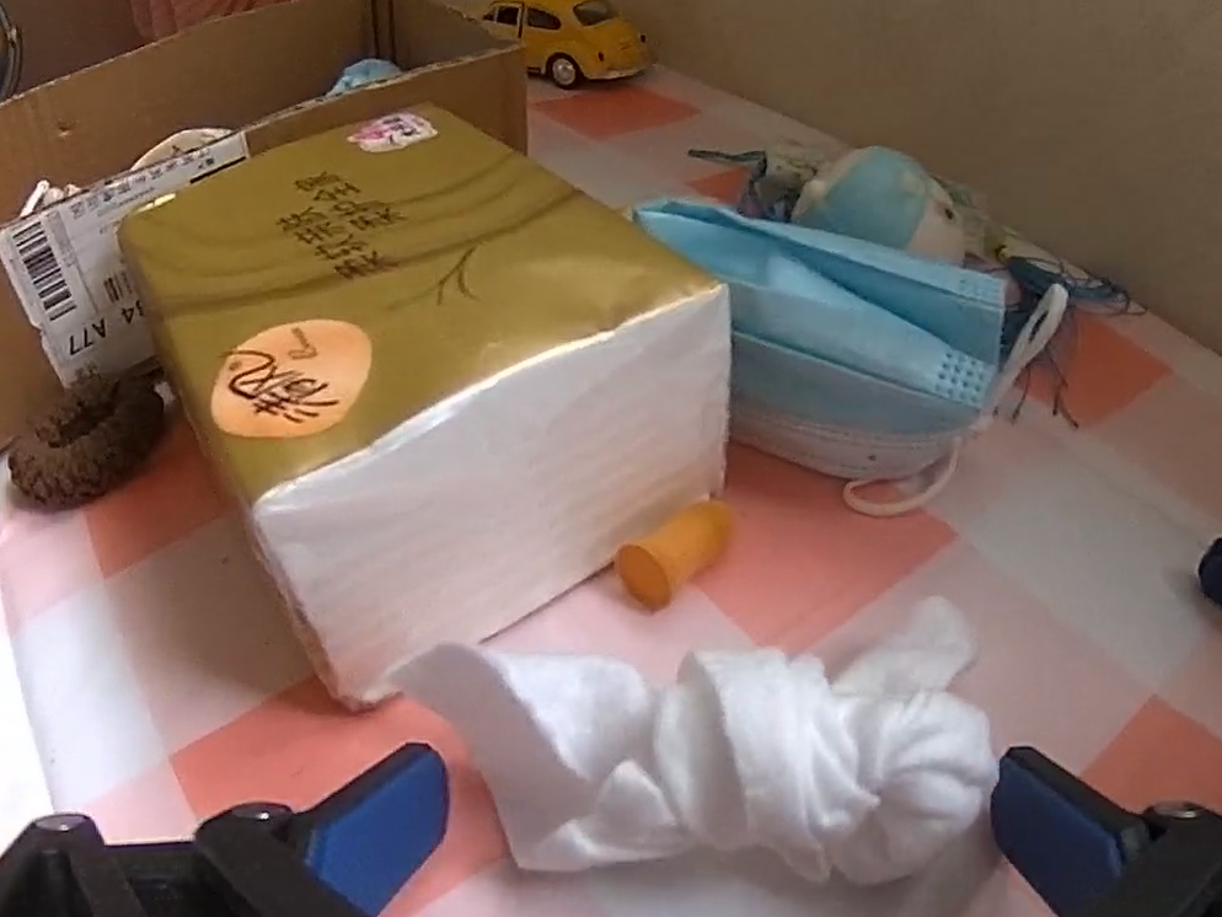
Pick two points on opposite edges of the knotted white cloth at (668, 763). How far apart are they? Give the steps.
True size ≈ 7.8 cm
Edge pixels: (486, 781), (989, 732)
Size in the image = √((989 - 486)² + (781 - 732)²) = 505 px
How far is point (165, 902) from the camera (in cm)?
7.9
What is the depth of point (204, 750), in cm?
15.9
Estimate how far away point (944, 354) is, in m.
0.184
